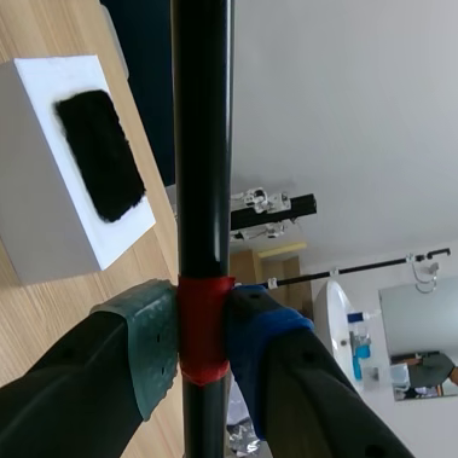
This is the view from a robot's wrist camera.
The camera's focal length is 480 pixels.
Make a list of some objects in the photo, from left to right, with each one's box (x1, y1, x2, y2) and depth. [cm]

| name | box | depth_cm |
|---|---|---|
| white plastic part | [266, 221, 285, 239] | 249.4 |
| white sink | [313, 280, 361, 388] | 252.2 |

